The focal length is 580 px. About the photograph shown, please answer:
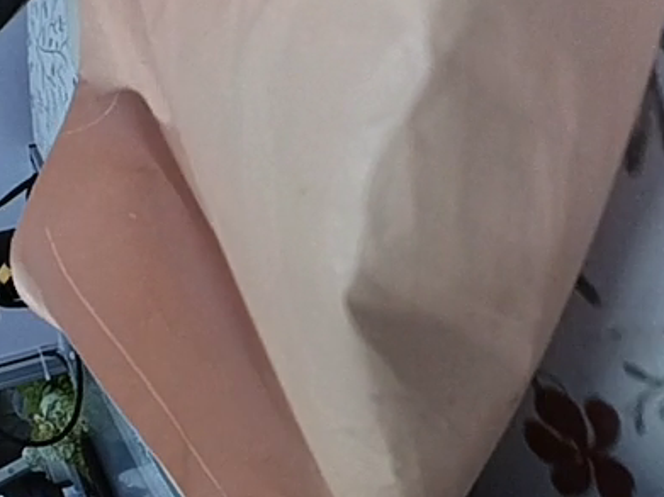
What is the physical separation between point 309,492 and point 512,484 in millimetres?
41

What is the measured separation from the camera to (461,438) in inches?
2.57

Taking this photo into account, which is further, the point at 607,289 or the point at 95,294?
the point at 95,294

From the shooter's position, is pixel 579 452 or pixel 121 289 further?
pixel 121 289

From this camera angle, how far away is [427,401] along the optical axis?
0.209 ft

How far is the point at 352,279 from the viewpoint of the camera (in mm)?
61

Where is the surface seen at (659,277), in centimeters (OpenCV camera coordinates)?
(3.5, 0.3, 5.4)

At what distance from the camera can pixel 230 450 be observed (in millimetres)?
111

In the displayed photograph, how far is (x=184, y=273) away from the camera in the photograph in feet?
0.401

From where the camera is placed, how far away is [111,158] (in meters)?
0.135

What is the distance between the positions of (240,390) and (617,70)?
92mm

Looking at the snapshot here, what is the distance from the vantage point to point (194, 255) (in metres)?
0.123

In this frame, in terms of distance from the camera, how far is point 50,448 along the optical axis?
2.545 feet

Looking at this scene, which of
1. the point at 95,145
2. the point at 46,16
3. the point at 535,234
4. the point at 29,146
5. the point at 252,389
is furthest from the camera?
the point at 29,146

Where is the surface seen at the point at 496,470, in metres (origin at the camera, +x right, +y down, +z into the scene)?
(0.025, 0.035, 0.082)

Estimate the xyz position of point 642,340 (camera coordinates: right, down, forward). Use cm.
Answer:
(3.4, 1.0, 5.8)

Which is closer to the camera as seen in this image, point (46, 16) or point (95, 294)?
point (95, 294)

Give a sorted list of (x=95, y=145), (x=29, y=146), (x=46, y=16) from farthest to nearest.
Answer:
(x=29, y=146) > (x=46, y=16) > (x=95, y=145)

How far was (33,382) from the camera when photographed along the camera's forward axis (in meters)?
0.793

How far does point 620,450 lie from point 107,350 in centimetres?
10.3

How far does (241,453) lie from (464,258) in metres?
0.074

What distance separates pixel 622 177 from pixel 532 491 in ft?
0.159
